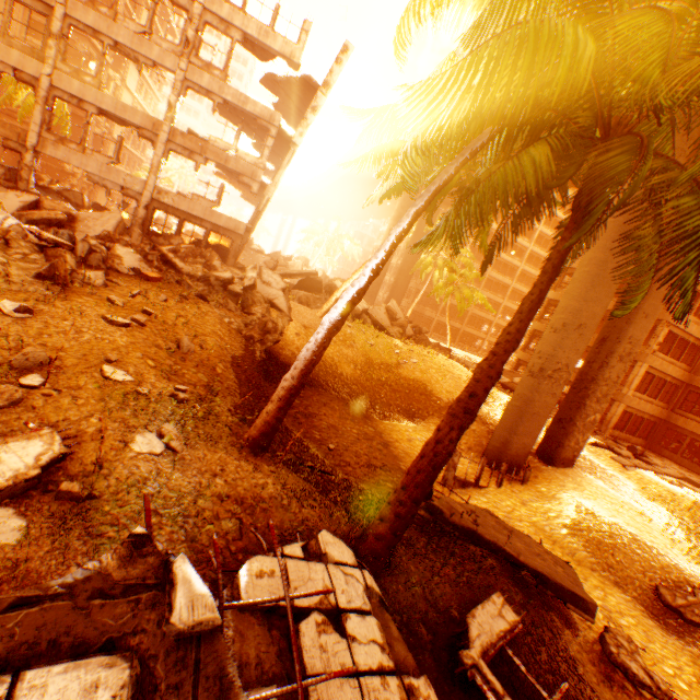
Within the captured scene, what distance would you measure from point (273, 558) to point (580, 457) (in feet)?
62.4

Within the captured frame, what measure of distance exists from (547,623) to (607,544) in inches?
235

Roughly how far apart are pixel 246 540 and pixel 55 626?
261 cm

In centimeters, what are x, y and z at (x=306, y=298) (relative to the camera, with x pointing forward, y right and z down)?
(2016, -249, -299)

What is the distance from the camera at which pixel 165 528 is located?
12.7 feet

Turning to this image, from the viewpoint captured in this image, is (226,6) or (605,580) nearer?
(605,580)

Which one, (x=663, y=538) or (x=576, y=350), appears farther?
(x=576, y=350)

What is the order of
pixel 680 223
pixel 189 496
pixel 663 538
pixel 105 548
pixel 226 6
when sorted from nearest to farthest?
pixel 105 548 → pixel 189 496 → pixel 680 223 → pixel 663 538 → pixel 226 6

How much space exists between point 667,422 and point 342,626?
32.0 m

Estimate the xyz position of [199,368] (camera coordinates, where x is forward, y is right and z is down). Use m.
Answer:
(8.76, -3.76, 0.45)

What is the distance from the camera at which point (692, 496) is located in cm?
1723

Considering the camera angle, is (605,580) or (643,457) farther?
(643,457)

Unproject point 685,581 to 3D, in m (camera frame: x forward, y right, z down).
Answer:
(9.56, 9.16, 6.32)

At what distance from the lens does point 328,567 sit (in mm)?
4129

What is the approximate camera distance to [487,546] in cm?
760

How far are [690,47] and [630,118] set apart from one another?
1017mm

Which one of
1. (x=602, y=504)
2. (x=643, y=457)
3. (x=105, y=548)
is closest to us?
(x=105, y=548)

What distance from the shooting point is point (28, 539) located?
326 cm

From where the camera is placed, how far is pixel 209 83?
693 inches

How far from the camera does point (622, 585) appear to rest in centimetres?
963

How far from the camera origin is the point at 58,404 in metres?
4.89

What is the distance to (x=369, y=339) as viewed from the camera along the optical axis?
65.7ft

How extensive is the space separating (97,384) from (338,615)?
15.7ft
